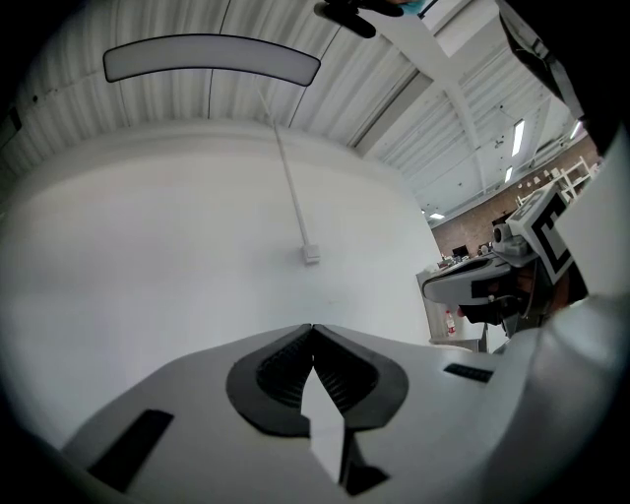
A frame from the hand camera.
<question>Along the optical axis, what's the offset from the spot at <183, 254> to the spot at <347, 274>? I need it in cm.</question>
<answer>Taking the spot at <183, 254> as the reference, the spot at <347, 274> is farther away by 33cm.</answer>
<question>The spot at <284, 236> is it farther from camera than the spot at <213, 326>?</question>
<answer>yes</answer>
<question>I'm trying to tell which is farther from the camera, the spot at <410, 211> or the spot at <211, 239>.</question>
<answer>Of the spot at <410, 211> and the spot at <211, 239>, the more remote from the camera is the spot at <410, 211>.</answer>
<question>Need depth of the spot at <200, 150> from the camera. I need it in cm.</question>
<answer>The spot at <200, 150> is at a depth of 66cm.</answer>
<question>What's the length of the vector from the spot at <213, 326> to the spot at <410, 211>? I need it in cm.</question>
<answer>The straight-line distance between the spot at <213, 326> and the spot at <410, 211> is 209cm.</answer>
